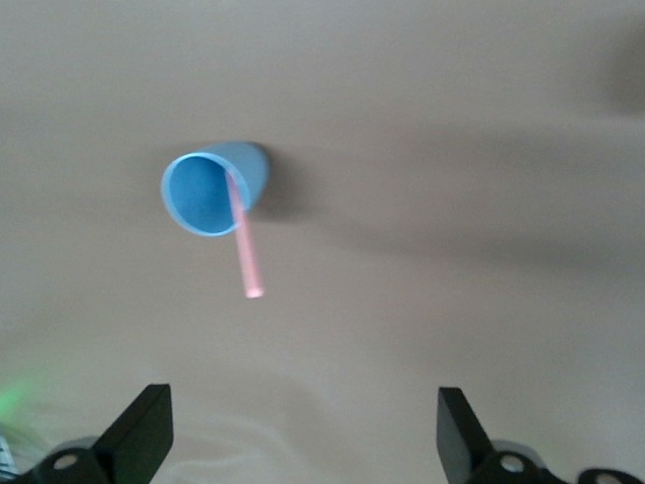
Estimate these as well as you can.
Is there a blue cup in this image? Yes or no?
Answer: Yes
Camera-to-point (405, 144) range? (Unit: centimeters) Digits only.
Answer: 46.0
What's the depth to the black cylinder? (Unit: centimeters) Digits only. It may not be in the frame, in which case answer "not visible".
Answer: not visible
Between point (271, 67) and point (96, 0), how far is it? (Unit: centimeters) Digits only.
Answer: 19.1
